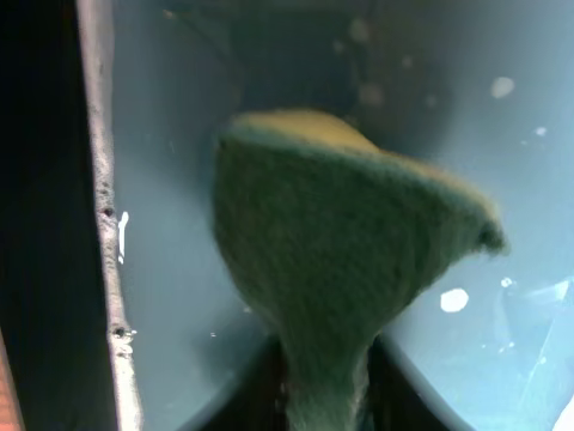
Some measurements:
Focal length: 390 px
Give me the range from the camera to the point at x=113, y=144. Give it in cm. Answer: Maybe 10.4 centimetres.
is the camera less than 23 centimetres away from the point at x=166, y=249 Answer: yes
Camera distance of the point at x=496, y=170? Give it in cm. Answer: About 10.6 centimetres from the camera.
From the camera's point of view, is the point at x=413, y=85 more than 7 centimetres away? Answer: yes
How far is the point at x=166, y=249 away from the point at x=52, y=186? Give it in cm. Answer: Close to 3.4 centimetres.
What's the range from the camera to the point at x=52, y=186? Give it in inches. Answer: I'd say 3.7 inches.
